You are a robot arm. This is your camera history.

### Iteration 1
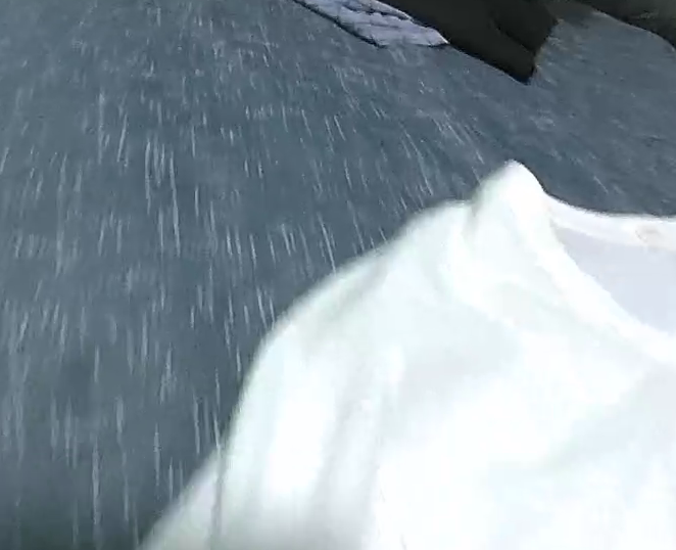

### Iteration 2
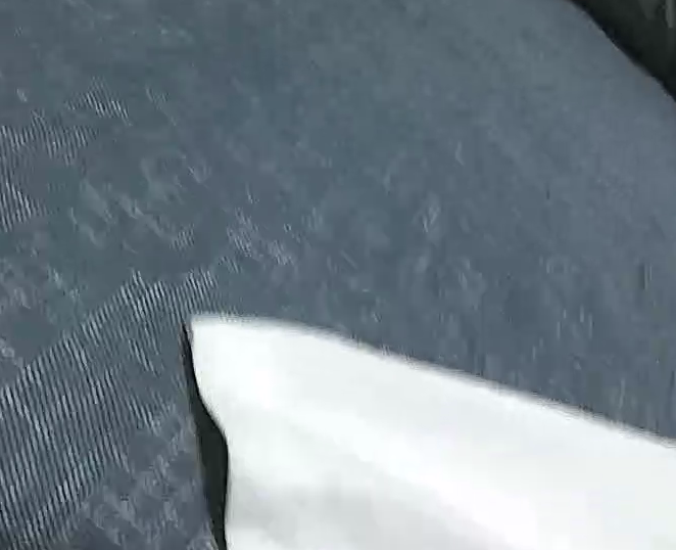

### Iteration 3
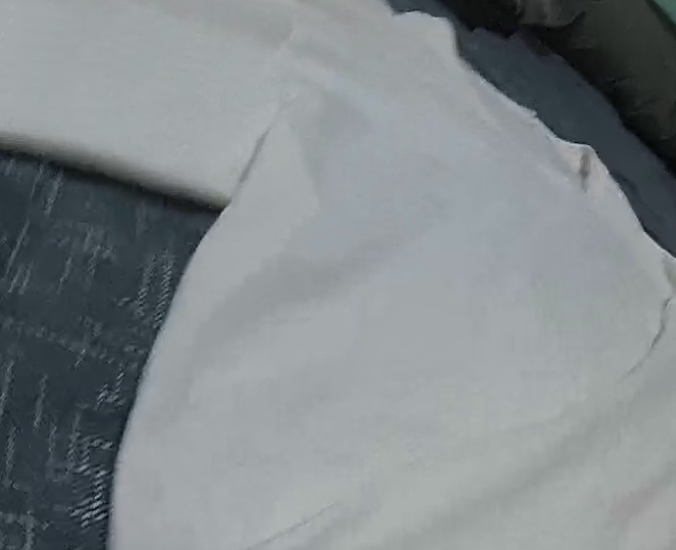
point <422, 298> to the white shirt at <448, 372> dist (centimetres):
2.7
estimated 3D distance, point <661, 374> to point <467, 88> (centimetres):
21.5
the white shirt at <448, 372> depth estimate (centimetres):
19.9
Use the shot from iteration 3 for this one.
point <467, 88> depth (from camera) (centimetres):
39.7
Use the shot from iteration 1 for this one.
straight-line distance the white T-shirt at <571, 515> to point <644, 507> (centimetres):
4.2
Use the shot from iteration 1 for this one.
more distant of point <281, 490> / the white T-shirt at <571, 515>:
white T-shirt at <571, 515>
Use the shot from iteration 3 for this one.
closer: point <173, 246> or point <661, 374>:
point <173, 246>
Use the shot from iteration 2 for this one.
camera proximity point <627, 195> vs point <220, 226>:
point <220, 226>
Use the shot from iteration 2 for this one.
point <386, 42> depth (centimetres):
34.0
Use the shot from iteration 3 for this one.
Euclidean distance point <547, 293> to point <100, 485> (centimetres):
23.2
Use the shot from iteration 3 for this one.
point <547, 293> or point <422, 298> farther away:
point <547, 293>
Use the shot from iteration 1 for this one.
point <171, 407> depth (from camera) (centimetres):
16.4
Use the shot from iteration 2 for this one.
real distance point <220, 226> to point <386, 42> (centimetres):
19.7
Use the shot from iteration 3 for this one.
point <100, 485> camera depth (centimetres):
11.4
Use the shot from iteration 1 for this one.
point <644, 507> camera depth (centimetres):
20.0
